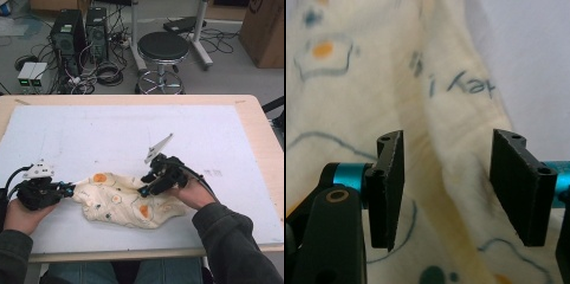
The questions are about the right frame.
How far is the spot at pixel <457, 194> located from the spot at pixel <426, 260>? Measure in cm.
Estimated: 4.2cm.
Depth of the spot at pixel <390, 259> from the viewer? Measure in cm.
12.4cm from the camera.
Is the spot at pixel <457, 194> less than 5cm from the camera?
No.
